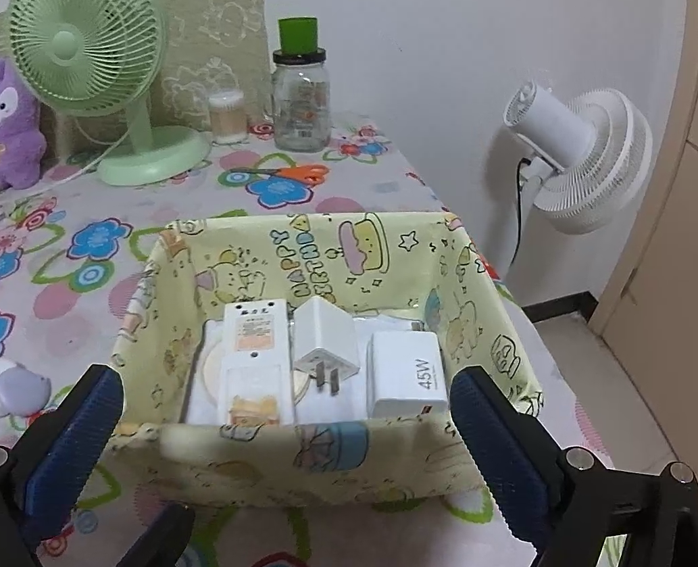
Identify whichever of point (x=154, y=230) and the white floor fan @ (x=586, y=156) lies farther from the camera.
The farther one is the white floor fan @ (x=586, y=156).
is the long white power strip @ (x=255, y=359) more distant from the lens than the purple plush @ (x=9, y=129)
no
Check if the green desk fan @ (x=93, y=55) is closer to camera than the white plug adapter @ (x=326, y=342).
no
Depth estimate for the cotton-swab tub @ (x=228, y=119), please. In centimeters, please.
56.1 centimeters, roughly.
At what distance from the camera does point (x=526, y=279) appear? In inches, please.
It's about 46.2 inches away.
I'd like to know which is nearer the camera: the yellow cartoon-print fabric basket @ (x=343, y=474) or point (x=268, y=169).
The yellow cartoon-print fabric basket @ (x=343, y=474) is closer.
